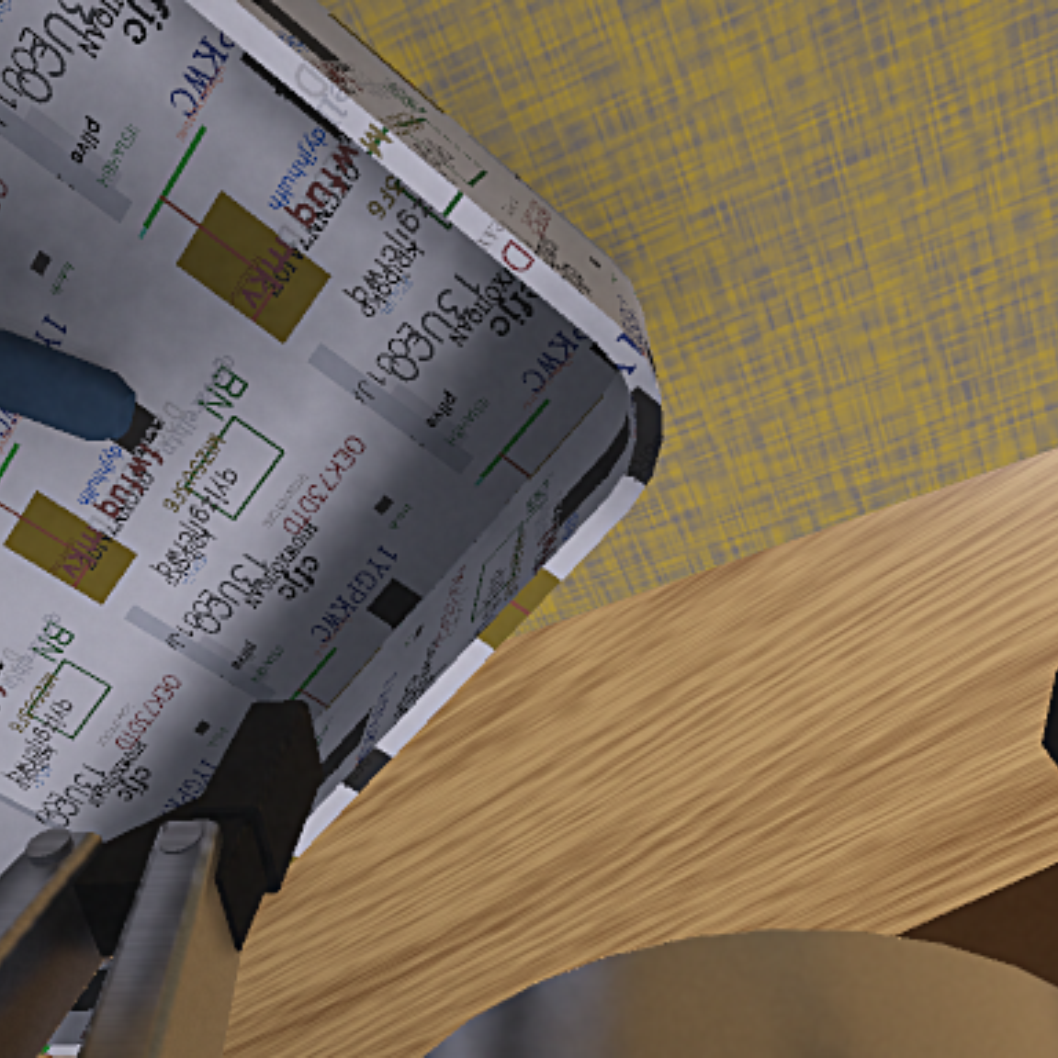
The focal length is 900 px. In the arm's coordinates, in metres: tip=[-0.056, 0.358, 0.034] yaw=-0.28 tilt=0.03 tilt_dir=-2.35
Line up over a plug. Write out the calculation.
Plug: pixel (28, 378)
Where the gripper would land: (639, 426)
Gap right in the image: about -0.147 m
Gap up in the image: about 0.025 m
Image right, in the arm's axes = (cos(yaw), sin(yaw)) = (cos(-0.28), sin(-0.28)) = (0.961, -0.276)
Image up, in the arm's axes = (-sin(yaw), cos(yaw)) = (0.276, 0.961)
Move = gap right * image right + gap up * image up = -0.147 * (0.961, -0.276) + 0.025 * (0.276, 0.961) = (-0.134, 0.065) m
New position = tip + move = (-0.056, 0.358) + (-0.134, 0.065) = (-0.190, 0.423) m
Distance to move = sqrt((-0.134)^2 + 0.065^2) = 0.149 m
Lined up to begin with (within 0.02 m)? 0.149 >= 0.02, so no
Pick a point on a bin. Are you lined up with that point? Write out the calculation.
Bin: pixel (263, 447)
Where the gripper would land: (639, 426)
Gap right in the image: about -0.100 m
Gap up in the image: about 0.000 m
Image right, in the arm's axes = (cos(yaw), sin(yaw)) = (cos(-0.28), sin(-0.28)) = (0.961, -0.276)
Image up, in the arm's axes = (-sin(yaw), cos(yaw)) = (0.276, 0.961)
Move = gap right * image right + gap up * image up = -0.100 * (0.961, -0.276) + 0.000 * (0.276, 0.961) = (-0.096, 0.028) m
New position = tip + move = (-0.056, 0.358) + (-0.096, 0.028) = (-0.152, 0.386) m
Distance to move = sqrt((-0.096)^2 + 0.028^2) = 0.100 m
Lined up (within 0.02 m)? 0.100 >= 0.02, so no
